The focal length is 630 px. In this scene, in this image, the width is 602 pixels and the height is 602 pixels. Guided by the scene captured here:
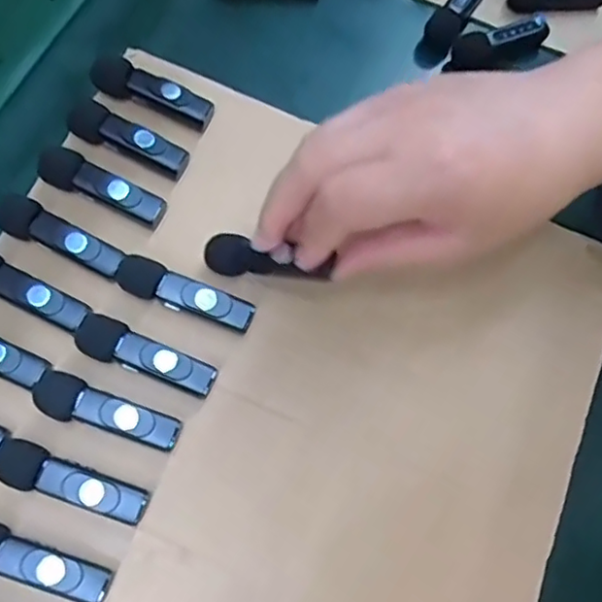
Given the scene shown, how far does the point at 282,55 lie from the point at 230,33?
0.035 metres

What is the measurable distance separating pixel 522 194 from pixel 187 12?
0.824 ft

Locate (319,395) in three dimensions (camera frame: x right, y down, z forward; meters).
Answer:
(0.009, 0.045, 0.295)

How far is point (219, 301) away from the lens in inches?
11.41

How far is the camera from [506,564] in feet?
0.868

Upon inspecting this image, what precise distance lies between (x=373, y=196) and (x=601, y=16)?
304mm

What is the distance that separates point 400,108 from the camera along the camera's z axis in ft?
0.797

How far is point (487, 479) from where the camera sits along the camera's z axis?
11.09 inches

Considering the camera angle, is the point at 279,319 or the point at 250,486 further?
the point at 279,319

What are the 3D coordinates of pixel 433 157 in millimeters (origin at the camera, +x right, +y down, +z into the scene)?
(47, -51, 227)

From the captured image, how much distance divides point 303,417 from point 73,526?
0.111 meters

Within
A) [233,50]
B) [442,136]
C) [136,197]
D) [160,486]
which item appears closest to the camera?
[442,136]

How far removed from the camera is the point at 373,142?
0.775ft

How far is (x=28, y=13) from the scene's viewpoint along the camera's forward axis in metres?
0.391

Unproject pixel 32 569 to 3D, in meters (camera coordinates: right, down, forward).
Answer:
(-0.106, 0.106, 0.239)

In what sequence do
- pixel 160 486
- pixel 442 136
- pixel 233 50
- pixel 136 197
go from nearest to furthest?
pixel 442 136 → pixel 160 486 → pixel 136 197 → pixel 233 50

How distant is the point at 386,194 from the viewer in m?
0.229

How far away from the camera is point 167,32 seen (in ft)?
1.246

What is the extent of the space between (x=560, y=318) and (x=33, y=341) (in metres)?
0.257

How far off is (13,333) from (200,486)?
0.358 feet

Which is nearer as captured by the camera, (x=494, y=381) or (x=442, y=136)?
(x=442, y=136)

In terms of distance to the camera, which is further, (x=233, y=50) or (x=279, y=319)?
(x=233, y=50)

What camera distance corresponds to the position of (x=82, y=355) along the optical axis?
0.908 ft
